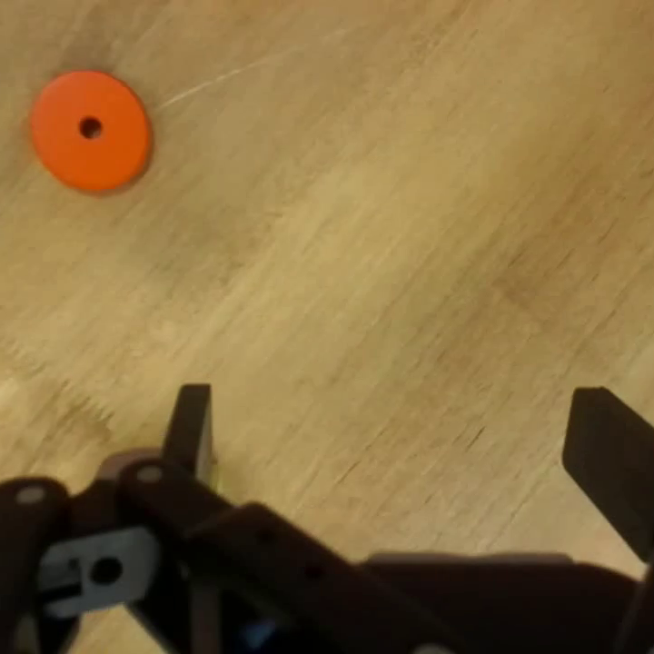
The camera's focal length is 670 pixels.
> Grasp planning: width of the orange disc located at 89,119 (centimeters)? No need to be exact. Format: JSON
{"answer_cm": 4}
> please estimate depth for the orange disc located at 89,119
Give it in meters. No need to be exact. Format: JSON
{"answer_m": 0.21}
